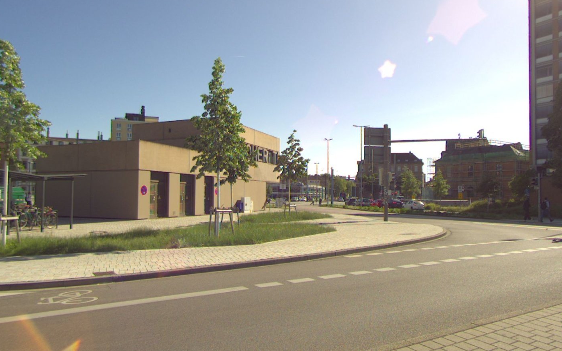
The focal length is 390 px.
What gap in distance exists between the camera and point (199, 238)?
472 inches

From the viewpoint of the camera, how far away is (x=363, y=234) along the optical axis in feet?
46.4

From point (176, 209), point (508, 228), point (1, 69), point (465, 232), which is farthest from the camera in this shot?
point (176, 209)

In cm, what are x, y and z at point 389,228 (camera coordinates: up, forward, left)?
(-218, 1707, -462)

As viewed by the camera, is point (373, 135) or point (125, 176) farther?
point (373, 135)

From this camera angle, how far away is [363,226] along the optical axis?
736 inches

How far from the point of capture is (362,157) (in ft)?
87.8

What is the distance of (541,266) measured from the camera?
812cm

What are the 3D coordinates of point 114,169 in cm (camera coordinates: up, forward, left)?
(34, 2345, 1011)

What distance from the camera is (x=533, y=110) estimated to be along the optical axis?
75.6 metres

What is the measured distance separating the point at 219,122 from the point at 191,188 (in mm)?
15127

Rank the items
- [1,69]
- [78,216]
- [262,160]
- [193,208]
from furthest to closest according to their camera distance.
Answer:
[262,160]
[193,208]
[78,216]
[1,69]

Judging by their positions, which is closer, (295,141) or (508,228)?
(508,228)

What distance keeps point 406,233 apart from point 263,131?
2678 cm

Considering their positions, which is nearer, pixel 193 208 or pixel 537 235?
pixel 537 235

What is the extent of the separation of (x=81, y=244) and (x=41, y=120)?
377cm

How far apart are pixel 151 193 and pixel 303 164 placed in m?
10.1

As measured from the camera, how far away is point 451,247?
36.3 ft

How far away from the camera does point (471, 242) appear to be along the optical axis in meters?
12.5

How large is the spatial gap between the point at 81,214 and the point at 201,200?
821cm

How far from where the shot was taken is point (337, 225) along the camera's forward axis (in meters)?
19.0

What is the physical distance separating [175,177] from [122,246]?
15518 mm

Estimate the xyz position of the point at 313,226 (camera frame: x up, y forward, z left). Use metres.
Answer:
(-2.09, 16.76, -1.38)
